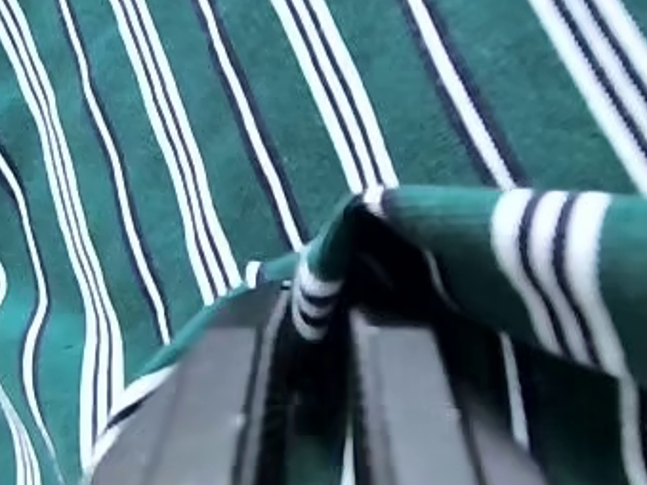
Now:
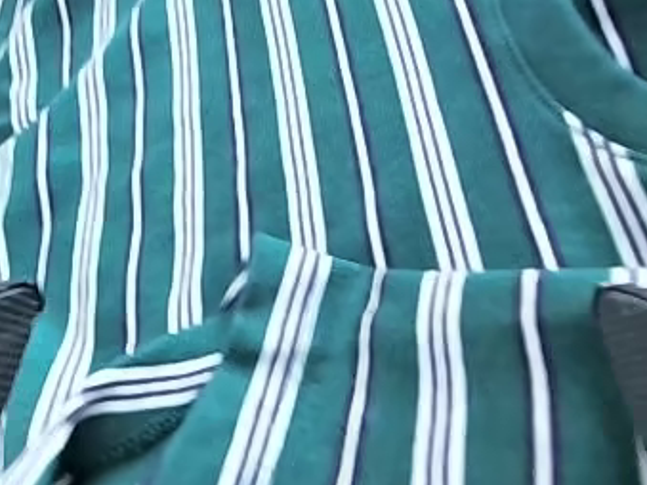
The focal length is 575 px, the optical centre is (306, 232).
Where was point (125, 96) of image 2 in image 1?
out of view
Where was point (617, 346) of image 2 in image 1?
on the gripper
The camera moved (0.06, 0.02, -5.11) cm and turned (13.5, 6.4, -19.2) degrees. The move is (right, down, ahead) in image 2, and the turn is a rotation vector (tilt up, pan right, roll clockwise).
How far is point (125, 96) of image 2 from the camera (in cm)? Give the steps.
Same point in image 1: out of view, so can't triangulate
Depth by eye ≈ 19.9 cm
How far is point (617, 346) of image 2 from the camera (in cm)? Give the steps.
Same point in image 1: it moves with the camera, so can't triangulate
Depth by eye ≈ 8.5 cm
